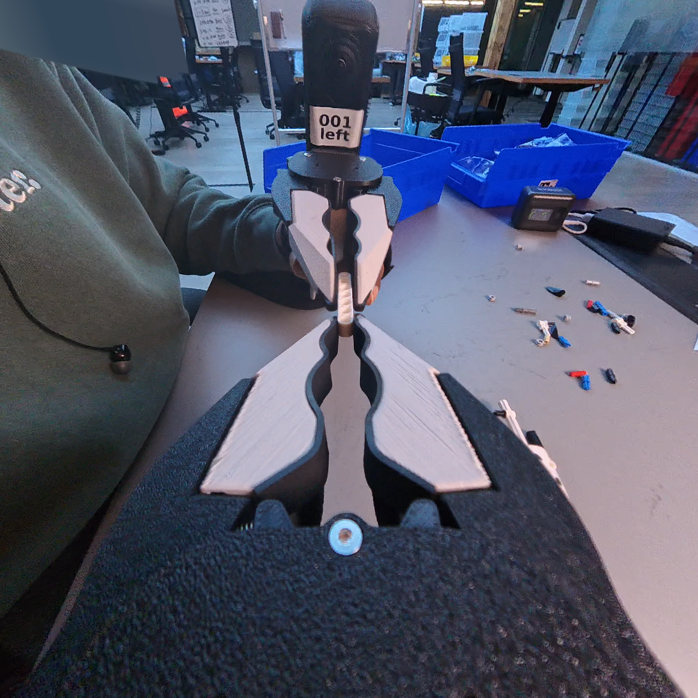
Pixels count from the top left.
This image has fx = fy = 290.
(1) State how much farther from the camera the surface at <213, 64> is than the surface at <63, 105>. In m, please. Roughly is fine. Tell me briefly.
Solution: Estimated 4.11 m.
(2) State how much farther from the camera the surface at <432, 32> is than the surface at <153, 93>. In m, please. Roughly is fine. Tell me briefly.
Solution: Estimated 0.95 m.
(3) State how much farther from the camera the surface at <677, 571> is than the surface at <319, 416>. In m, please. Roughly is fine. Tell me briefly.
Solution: Estimated 0.10 m.
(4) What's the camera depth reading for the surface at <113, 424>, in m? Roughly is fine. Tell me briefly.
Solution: Roughly 0.20 m.
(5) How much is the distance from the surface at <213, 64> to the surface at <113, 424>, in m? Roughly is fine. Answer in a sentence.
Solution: It's about 6.21 m.
